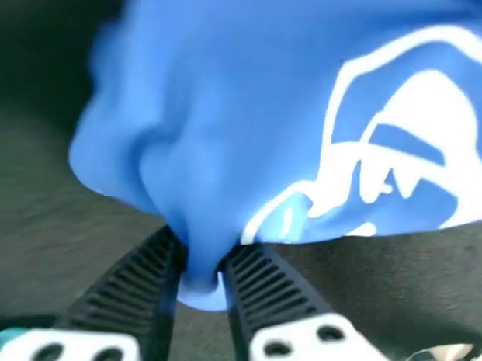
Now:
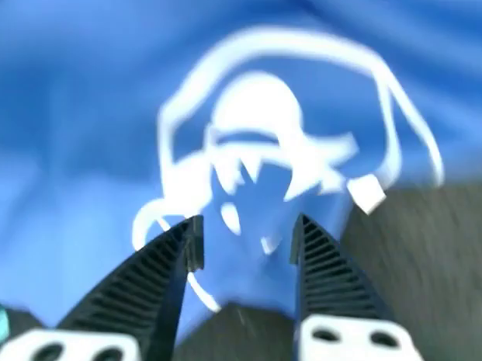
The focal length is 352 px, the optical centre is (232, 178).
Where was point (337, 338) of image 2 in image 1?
on the gripper
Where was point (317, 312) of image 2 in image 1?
on the gripper
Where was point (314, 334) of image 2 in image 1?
on the gripper
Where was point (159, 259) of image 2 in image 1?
on the gripper
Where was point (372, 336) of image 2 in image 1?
on the gripper
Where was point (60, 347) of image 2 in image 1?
on the gripper
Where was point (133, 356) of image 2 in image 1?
on the gripper
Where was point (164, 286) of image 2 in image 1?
on the gripper
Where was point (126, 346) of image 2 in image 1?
on the gripper
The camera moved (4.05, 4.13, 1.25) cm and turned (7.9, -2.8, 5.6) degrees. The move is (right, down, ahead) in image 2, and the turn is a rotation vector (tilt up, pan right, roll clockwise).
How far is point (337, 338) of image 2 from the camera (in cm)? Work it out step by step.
Match in image 1: it moves with the camera, so can't triangulate
Depth ≈ 7.7 cm
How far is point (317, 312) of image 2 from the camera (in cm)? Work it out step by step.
Match in image 1: it moves with the camera, so can't triangulate
Depth ≈ 8.5 cm
